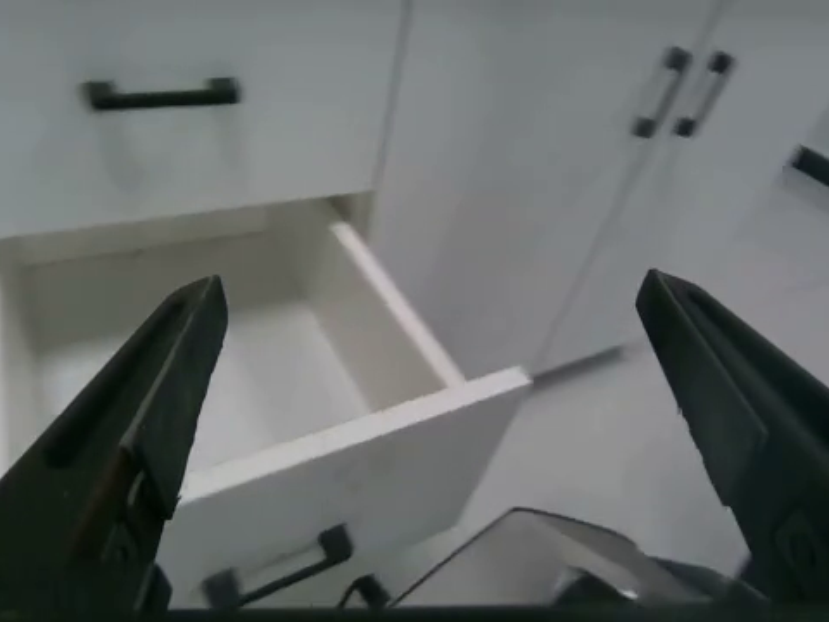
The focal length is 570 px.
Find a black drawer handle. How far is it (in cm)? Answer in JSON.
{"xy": [106, 101], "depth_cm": 37.2}
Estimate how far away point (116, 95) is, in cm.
37.5
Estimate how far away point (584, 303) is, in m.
1.007
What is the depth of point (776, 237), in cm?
201.9
